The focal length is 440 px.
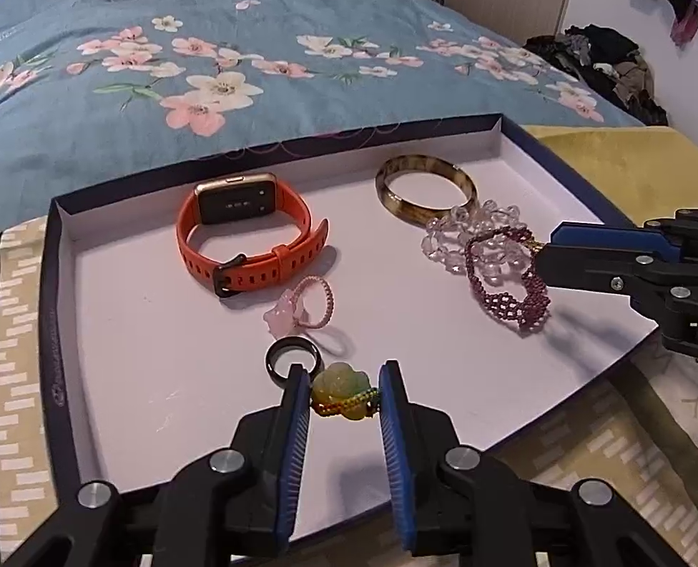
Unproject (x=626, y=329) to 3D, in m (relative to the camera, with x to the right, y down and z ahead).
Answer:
(0.151, 0.026, 0.205)

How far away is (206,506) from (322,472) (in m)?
0.090

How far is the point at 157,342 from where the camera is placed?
17.4 centimetres

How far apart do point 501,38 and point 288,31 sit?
1.645 ft

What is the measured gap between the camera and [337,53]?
2.274 ft

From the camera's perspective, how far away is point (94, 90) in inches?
16.08

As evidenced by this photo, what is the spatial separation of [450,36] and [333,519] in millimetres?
956

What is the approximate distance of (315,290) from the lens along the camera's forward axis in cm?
20.2

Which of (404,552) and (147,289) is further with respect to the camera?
(147,289)

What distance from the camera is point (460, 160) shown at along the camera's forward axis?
290mm

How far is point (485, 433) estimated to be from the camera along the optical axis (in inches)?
6.38

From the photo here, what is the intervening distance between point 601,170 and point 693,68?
1.441 m

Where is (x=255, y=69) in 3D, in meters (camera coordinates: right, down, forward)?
(-0.124, -0.283, 0.528)

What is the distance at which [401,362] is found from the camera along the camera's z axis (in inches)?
7.15

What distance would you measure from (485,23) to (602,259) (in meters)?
2.391

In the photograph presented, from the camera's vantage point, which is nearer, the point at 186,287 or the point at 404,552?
the point at 404,552

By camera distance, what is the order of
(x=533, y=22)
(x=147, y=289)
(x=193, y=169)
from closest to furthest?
(x=147, y=289) < (x=193, y=169) < (x=533, y=22)

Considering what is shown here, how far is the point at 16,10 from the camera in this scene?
87.6cm

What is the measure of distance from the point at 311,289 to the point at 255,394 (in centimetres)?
5.8

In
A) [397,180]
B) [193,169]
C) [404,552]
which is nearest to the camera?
[404,552]

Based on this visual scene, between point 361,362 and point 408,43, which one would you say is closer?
point 361,362

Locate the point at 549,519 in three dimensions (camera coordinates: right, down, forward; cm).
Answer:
(3.7, 4.3, 6.6)

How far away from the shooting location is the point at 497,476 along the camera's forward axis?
0.072m
